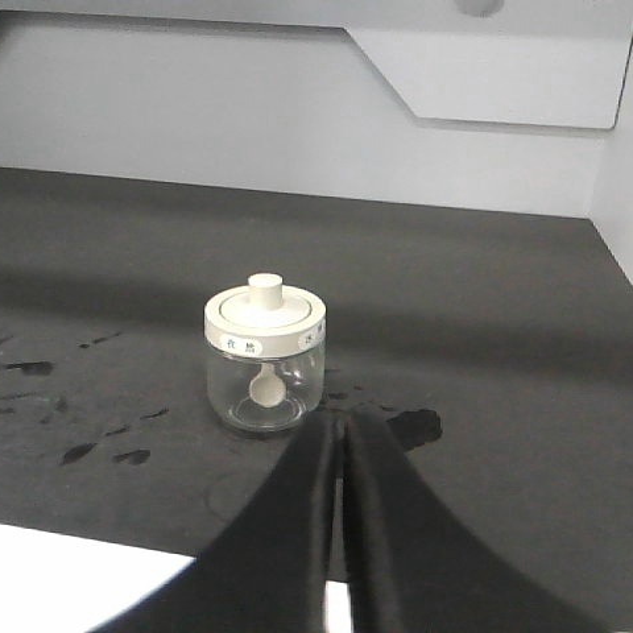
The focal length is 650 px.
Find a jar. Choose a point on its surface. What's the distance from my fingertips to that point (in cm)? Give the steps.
Where the fingertips would meet: pixel (341, 460), depth ≈ 12.0 cm
Jar: pixel (265, 326), depth ≈ 40.9 cm
Ahead = object depth - fingertip depth = 40.9 - 12.0 = 28.9 cm
Right of the fingertips ≈ -4.7 cm
Down from the fingertips ≈ -1.2 cm
Total distance = √(ahead² + right² + down²) = √(28.9² + (-4.7)² + (-1.2)²) = 29.3 cm
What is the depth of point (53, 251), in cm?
73.6
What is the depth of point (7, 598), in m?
0.30
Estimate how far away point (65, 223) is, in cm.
82.7
